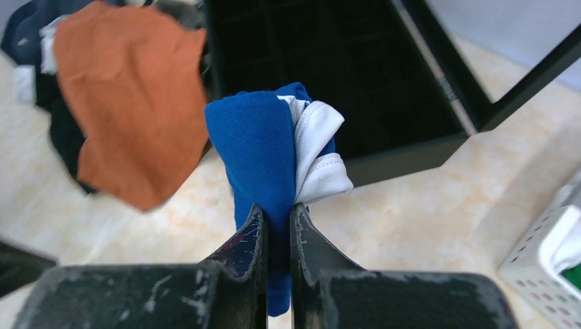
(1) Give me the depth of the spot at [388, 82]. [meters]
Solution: 0.346 meters or so.
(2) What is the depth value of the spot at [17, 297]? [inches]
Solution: Somewhere near 12.7 inches.
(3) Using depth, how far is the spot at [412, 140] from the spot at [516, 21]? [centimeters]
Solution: Estimated: 27.2 centimeters.
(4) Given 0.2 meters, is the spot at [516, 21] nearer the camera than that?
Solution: No.
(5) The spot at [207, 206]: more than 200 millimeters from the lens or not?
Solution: Yes.
